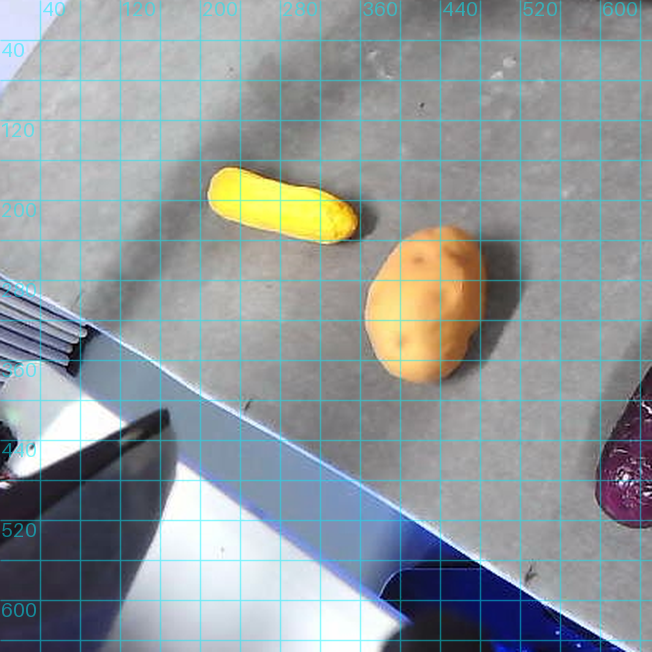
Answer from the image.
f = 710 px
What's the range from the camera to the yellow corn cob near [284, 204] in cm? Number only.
49.1

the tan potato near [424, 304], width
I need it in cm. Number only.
6.4

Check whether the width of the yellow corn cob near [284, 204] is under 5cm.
yep

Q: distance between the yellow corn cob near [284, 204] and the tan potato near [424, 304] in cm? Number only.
16.0

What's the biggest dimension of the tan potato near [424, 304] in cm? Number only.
9.1

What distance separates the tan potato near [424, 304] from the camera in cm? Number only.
38.4

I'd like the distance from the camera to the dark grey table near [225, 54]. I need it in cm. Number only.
65.3

